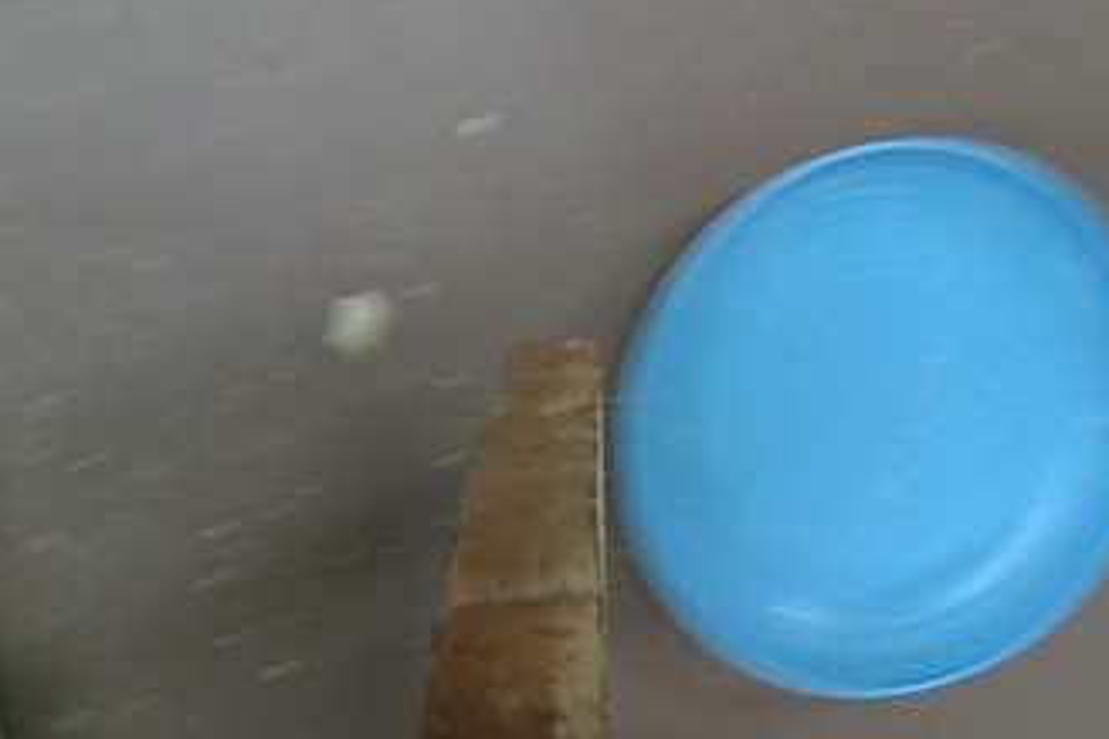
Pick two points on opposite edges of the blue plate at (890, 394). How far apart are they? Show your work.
Physical span ≈ 19.7 cm
Opposite edges: (891, 144), (891, 693)
Apparent span = 693 − 144 = 549 px
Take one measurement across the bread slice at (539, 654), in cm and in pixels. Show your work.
Physical span ≈ 1.8 cm
Opposite edges: (432, 654), (605, 654)
Apparent span = 605 − 432 = 173 px
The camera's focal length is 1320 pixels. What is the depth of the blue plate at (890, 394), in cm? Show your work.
Distance from the camera = focal length × physical span / apparent span = 1320 × 19.7 / 549 = 47.4 cm
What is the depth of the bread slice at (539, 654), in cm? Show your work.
Distance from the camera = focal length × physical span / apparent span = 1320 × 1.8 / 173 = 13.7 cm
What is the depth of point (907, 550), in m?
0.486
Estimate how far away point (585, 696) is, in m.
0.134
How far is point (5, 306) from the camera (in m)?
0.413
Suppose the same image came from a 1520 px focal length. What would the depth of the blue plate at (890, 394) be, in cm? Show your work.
Distance from the camera = focal length × physical span / apparent span = 1520 × 19.7 / 549 = 54.5 cm
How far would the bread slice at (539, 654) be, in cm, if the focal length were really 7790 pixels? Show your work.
Distance from the camera = focal length × physical span / apparent span = 7790 × 1.8 / 173 = 81.1 cm
